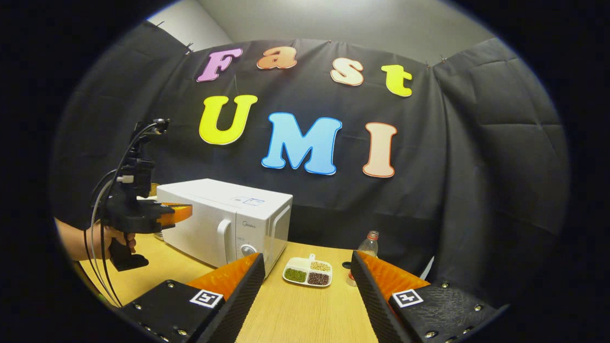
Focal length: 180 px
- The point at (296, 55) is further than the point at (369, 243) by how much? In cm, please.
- About 44.2 centimetres.
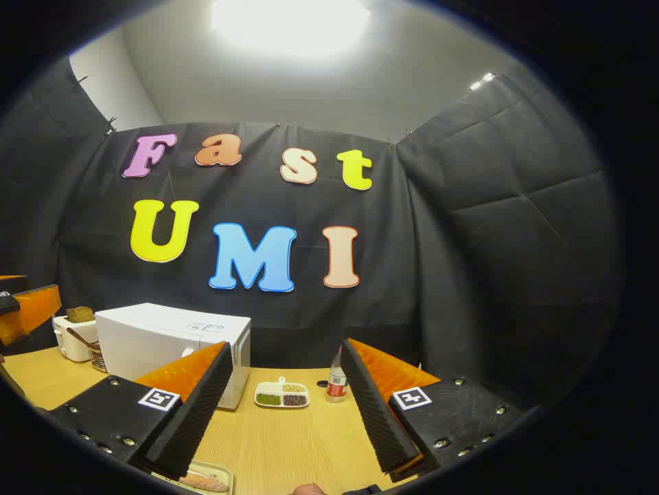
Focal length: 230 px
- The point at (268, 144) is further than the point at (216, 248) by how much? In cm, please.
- About 21.2 centimetres.
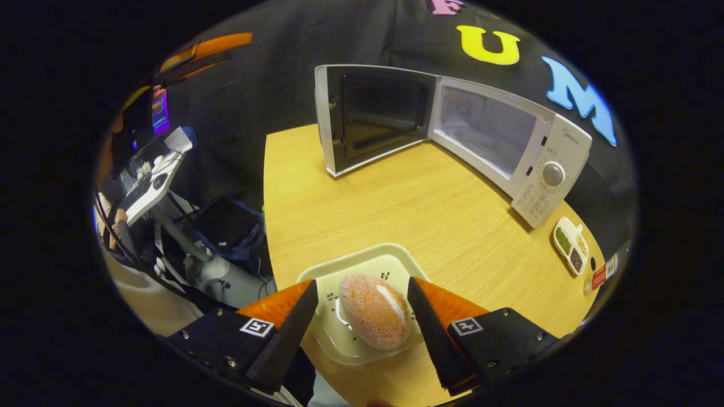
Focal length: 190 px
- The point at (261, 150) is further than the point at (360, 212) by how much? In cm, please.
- About 72.6 centimetres.
